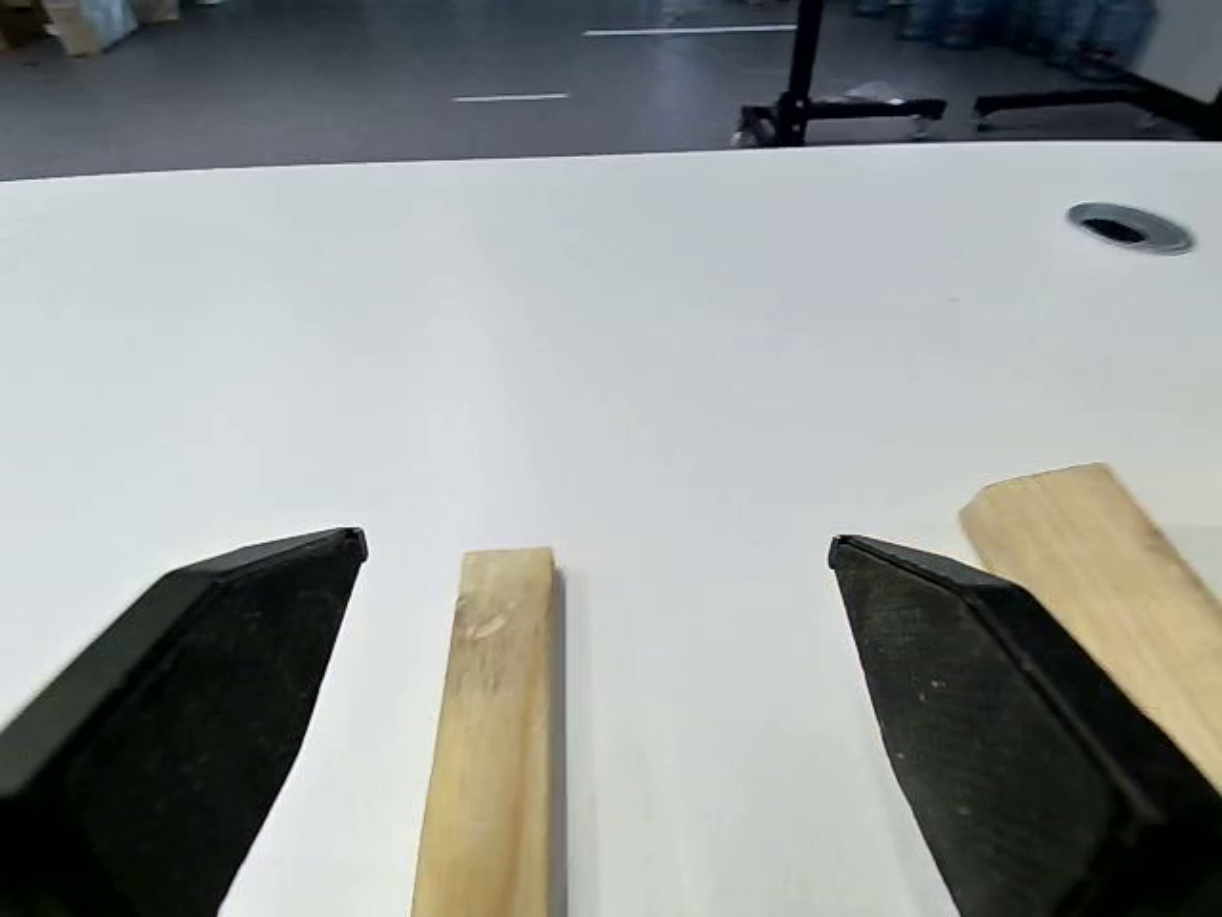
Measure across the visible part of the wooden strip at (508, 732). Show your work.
Actual size ≈ 2.6 cm
Endpoints: (438, 731), (549, 734)
Apparent size = √((549 − 438)² + (734 − 731)²) = 111 px
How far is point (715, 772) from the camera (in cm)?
13.6
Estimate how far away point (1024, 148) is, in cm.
38.5
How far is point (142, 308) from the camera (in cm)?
28.5
